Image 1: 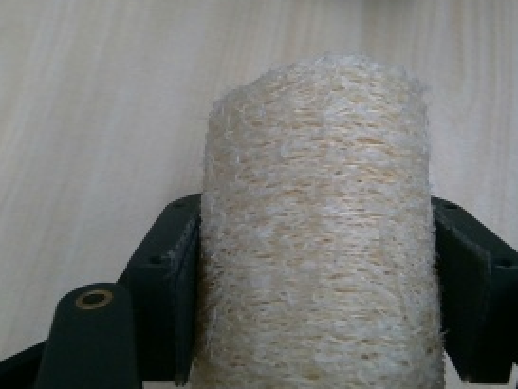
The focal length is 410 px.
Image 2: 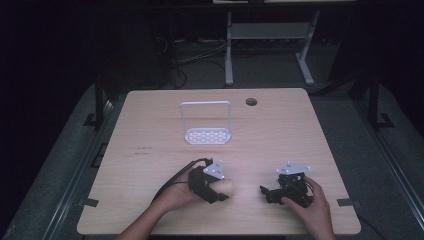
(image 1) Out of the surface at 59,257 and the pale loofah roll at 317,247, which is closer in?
The pale loofah roll at 317,247
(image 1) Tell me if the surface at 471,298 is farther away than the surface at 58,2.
No
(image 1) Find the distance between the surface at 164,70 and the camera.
14.9 cm
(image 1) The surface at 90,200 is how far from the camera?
13.1 cm
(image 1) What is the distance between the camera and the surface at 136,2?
16.0 cm
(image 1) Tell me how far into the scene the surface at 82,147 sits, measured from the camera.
13.7 cm
